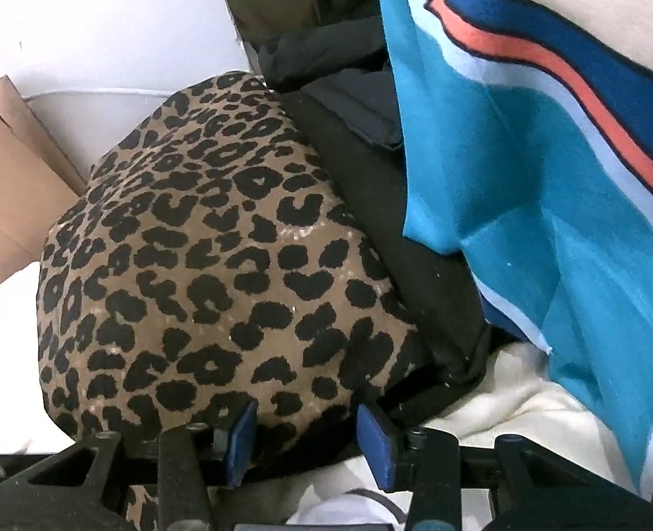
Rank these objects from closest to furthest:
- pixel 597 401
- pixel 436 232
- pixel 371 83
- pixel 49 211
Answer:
pixel 597 401, pixel 436 232, pixel 371 83, pixel 49 211

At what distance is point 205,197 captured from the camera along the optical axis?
0.241 m

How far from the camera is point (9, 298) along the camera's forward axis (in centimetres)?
33.5

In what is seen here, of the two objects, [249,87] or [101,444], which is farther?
[249,87]

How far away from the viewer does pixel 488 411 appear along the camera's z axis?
17.0cm

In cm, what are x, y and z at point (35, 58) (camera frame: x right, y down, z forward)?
(-27.0, -20.6, 28.3)

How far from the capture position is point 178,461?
0.072 metres

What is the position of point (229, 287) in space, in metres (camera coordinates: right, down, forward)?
(-0.047, 0.010, 0.197)

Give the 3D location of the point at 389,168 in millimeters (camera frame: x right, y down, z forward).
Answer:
(40, -62, 257)

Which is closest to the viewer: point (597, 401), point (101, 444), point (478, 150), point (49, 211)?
point (101, 444)

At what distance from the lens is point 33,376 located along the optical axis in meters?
0.256

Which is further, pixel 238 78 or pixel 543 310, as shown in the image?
pixel 238 78

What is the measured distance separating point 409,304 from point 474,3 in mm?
143

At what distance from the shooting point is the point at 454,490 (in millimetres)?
64

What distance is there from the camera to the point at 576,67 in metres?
0.066

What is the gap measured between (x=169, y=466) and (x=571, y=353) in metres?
0.158

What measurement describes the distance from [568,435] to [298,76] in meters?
0.347

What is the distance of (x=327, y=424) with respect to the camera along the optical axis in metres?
0.162

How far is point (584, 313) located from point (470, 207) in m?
0.054

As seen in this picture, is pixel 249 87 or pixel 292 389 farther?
pixel 249 87

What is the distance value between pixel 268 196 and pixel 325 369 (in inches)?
4.43

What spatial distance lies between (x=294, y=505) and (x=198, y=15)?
391 millimetres

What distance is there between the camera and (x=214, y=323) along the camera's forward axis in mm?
187
